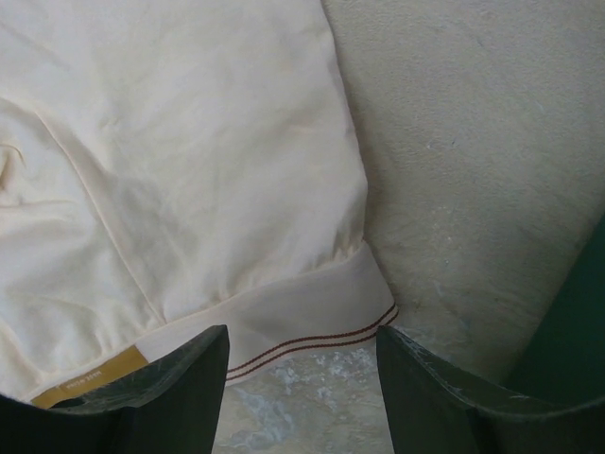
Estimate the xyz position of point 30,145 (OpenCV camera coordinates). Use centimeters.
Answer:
(-11.1, -3.3, 16.8)

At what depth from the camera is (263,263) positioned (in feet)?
0.541

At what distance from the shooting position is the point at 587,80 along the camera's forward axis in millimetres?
139

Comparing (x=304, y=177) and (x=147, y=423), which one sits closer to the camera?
(x=147, y=423)

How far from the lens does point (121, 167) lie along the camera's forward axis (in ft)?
0.543

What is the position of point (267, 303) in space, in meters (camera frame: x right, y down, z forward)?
(-0.014, 0.031, 0.165)

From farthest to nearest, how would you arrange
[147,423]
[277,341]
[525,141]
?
[277,341] → [525,141] → [147,423]

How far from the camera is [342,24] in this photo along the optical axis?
0.145 metres

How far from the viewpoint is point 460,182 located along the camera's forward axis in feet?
0.496

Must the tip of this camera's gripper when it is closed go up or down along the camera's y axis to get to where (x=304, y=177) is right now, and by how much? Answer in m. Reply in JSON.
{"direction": "up", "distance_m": 0.057}

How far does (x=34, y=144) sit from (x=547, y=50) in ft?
0.647

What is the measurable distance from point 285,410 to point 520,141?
0.146m

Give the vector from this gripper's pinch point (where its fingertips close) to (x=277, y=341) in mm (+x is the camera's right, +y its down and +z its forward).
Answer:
(-10, 10, 23)

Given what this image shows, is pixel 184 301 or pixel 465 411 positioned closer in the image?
pixel 465 411

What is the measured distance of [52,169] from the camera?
0.169 metres

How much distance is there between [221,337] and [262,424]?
0.080m

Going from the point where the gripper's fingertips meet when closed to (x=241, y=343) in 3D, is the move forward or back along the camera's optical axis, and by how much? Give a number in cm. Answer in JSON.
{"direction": "forward", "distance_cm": 2.5}

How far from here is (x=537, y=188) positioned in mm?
149

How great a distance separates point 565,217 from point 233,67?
0.135m

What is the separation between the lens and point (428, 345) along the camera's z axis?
16.7cm

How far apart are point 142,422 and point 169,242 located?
0.369 ft

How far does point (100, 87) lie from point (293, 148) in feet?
0.260

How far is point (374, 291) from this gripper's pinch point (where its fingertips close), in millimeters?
35

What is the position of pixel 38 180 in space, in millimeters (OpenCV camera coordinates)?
(-110, -19, 171)

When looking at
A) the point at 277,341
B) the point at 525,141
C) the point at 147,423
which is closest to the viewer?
the point at 147,423

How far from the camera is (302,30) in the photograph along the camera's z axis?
0.147 metres

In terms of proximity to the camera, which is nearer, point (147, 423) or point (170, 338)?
point (147, 423)
